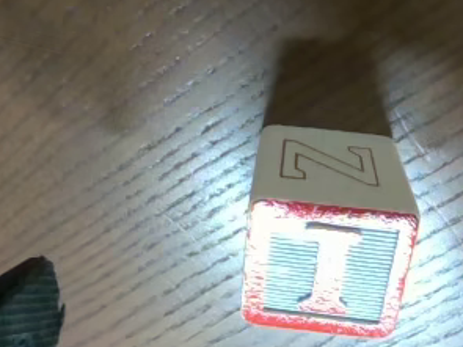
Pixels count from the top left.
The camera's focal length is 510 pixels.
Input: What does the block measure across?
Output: 1.1 inches
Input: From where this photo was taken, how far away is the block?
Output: 3.5 inches
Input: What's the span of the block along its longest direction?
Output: 1.6 inches
